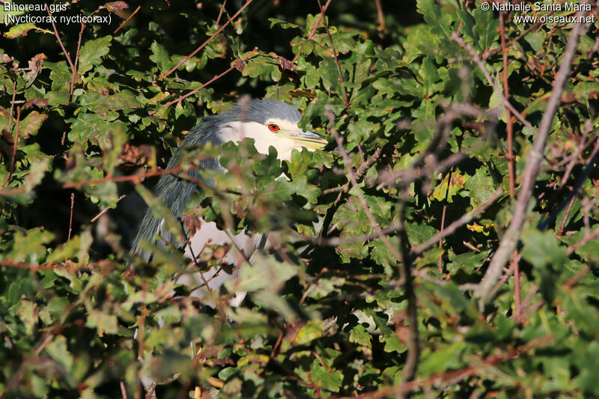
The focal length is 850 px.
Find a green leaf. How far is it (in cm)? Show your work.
Location: (93, 53)
Endpoints: (77, 72), (108, 35)
Apparent size = √((108 − 77)² + (72 − 35)²) = 48 px
Actual size ≈ 5.8 cm
Depth = focal length × actual size / apparent size = 850 × 5.8 / 48 = 102.7 cm
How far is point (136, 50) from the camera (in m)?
1.13
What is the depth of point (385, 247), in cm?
87.1
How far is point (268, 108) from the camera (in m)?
1.24
